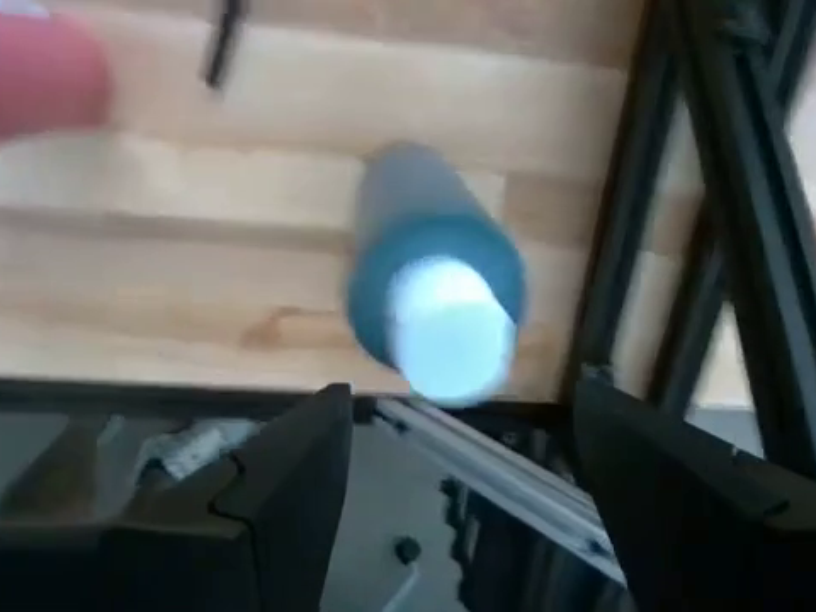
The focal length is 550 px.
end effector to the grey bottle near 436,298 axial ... 2.0 cm
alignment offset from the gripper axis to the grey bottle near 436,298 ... left 0.7 cm, up 1.4 cm
